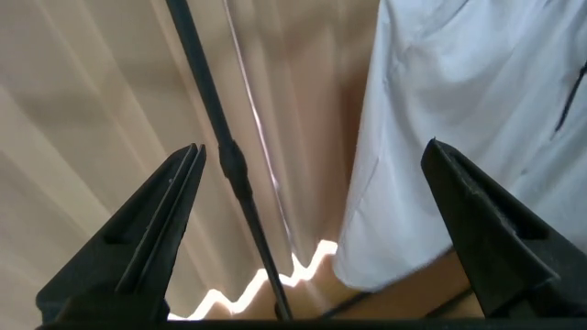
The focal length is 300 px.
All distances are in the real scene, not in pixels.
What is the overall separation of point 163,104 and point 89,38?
0.151m

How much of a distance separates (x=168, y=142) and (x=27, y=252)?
14.62 inches

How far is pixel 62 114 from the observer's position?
0.487 meters

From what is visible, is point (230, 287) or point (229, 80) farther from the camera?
point (230, 287)

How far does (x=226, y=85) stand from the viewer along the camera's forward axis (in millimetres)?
543

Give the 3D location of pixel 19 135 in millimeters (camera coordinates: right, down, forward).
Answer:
(-434, -44, 474)

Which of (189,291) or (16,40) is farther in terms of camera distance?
(189,291)

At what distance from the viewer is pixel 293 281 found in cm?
104.8

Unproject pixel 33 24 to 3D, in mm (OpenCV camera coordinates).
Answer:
(-345, -186, 399)

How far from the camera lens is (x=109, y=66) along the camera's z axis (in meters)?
0.471

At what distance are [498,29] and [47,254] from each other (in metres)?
0.874

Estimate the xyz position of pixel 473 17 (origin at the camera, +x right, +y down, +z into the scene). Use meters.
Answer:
(0.194, -0.153, 0.312)

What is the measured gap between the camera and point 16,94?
44.5cm

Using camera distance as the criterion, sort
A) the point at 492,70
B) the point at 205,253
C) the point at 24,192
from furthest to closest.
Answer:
the point at 205,253 > the point at 24,192 > the point at 492,70

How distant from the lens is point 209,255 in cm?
84.1

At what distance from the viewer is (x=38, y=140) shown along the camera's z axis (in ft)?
1.612

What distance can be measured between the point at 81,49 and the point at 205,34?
18.2cm

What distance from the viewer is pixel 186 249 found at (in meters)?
0.794

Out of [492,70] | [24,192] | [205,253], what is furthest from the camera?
[205,253]

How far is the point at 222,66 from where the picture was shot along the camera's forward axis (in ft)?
1.706

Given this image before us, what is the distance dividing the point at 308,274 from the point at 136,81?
841 mm

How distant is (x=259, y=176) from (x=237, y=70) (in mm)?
268

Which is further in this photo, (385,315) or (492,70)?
(385,315)
